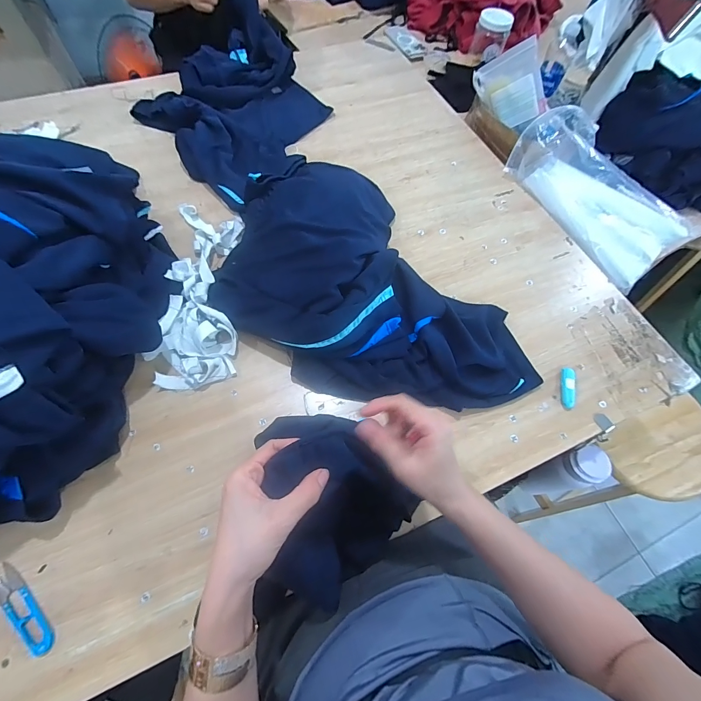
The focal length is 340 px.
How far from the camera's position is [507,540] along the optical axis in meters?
0.315

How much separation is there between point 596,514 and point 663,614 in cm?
28.7

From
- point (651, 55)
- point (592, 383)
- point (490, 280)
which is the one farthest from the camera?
point (651, 55)

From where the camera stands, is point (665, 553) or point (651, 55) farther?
point (665, 553)

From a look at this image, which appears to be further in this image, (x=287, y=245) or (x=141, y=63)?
(x=141, y=63)

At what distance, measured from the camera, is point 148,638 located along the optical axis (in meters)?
0.403

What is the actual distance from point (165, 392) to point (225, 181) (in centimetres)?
43.2

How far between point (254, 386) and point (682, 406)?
2.872ft

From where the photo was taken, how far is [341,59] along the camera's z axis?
935 millimetres

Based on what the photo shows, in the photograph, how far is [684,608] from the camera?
1035 mm

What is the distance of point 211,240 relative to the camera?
63.7cm

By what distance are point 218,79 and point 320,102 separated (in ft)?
0.766

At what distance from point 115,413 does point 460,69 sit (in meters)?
1.251

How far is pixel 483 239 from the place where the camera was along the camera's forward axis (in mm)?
683

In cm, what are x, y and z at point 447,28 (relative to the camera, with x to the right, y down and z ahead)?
(29.5, -98.1, 103.6)

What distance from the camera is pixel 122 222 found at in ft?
1.567

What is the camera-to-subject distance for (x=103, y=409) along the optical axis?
464 millimetres

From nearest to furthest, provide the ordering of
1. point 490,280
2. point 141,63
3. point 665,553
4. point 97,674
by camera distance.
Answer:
1. point 97,674
2. point 490,280
3. point 665,553
4. point 141,63

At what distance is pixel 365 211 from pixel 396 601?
56.5 centimetres

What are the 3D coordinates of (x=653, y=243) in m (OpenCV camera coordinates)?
(0.642, -0.227, 0.726)

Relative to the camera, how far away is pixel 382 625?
0.334 m

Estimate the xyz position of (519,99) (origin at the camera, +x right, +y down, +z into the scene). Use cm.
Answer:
(36.1, -54.0, 73.1)

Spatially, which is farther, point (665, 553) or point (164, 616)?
point (665, 553)
